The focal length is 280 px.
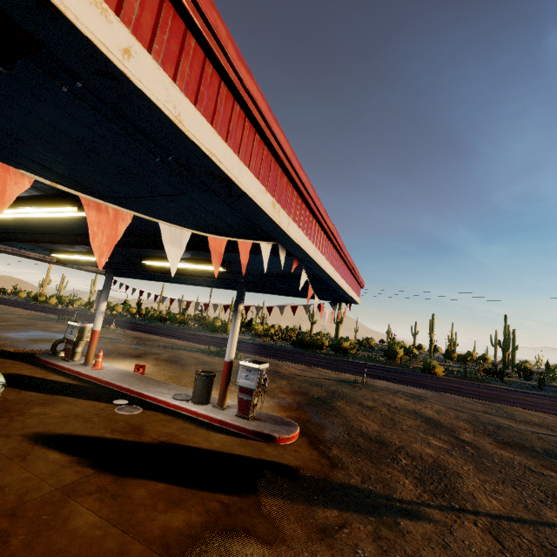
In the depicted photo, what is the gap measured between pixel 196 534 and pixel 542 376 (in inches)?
1558

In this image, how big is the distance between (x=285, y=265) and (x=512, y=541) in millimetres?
6191

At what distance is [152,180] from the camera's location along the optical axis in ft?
10.1

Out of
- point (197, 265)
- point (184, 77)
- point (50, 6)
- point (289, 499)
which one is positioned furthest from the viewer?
point (197, 265)

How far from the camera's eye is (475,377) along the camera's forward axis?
2497cm

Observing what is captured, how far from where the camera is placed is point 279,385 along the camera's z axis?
41.0 feet

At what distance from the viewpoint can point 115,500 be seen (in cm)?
425

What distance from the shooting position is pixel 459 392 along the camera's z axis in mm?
15641

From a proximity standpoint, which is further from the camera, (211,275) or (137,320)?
(137,320)

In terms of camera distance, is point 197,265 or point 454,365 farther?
point 454,365

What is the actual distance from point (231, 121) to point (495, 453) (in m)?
10.9

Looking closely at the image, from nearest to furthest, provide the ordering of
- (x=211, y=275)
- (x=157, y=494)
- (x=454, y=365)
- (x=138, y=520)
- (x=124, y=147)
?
(x=124, y=147) < (x=138, y=520) < (x=157, y=494) < (x=211, y=275) < (x=454, y=365)

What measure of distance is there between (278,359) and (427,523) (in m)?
15.0

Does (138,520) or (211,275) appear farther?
(211,275)

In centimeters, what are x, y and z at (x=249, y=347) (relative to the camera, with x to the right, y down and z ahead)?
(-253, 601, 2420)

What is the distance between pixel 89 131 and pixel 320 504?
20.4 feet

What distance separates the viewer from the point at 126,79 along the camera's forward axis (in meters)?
1.32

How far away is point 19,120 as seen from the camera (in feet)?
7.62

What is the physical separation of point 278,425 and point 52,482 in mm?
4916

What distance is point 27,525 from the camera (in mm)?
3568

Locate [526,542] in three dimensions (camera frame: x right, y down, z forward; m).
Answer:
(4.05, 4.32, 4.55)

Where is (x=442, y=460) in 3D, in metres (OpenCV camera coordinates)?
(4.22, 4.69, 7.16)

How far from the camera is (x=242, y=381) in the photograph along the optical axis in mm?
7918
